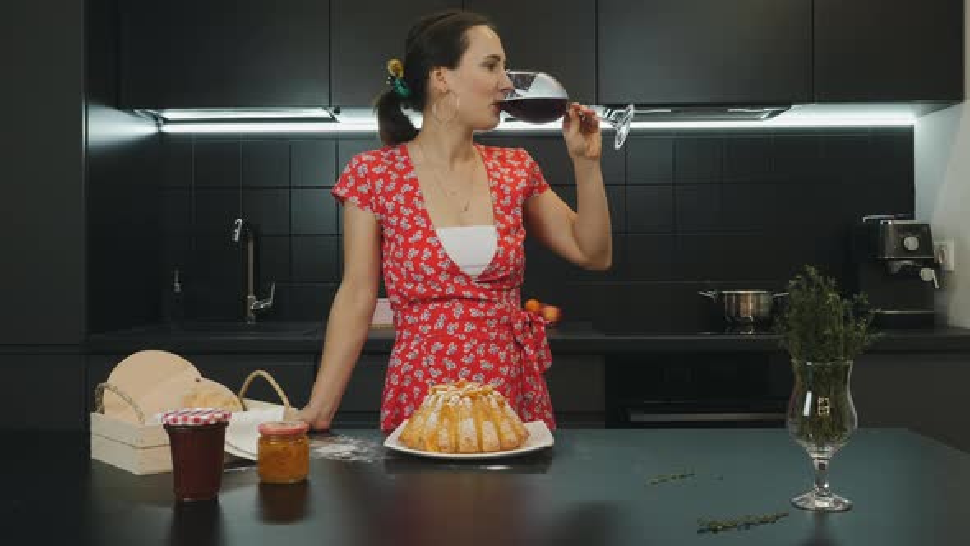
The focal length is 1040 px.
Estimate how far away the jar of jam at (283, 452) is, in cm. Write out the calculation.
Endpoints: (283, 421), (283, 484)
Real span ≈ 8.1 cm
Apparent span = 484 − 421 = 63 px
Depth = focal length × real span ÷ apparent span = 1040 × 8.1 ÷ 63 = 133.7 cm
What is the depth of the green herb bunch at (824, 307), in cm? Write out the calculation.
Endpoints: (778, 316), (873, 315)
Real span ≈ 10.8 cm
Apparent span = √((873 − 778)² + (316 − 315)²) = 95 px
Depth = focal length × real span ÷ apparent span = 1040 × 10.8 ÷ 95 = 118.2 cm
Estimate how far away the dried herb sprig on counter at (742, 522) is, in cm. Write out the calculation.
Endpoints: (697, 526), (786, 517)
Real span ≈ 9.8 cm
Apparent span = √((786 − 697)² + (526 − 517)²) = 89 px
Depth = focal length × real span ÷ apparent span = 1040 × 9.8 ÷ 89 = 114.5 cm
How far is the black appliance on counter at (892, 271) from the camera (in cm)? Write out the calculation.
Endpoints: (900, 215), (900, 327)
Real span ≈ 34.5 cm
Apparent span = 327 − 215 = 112 px
Depth = focal length × real span ÷ apparent span = 1040 × 34.5 ÷ 112 = 320.4 cm
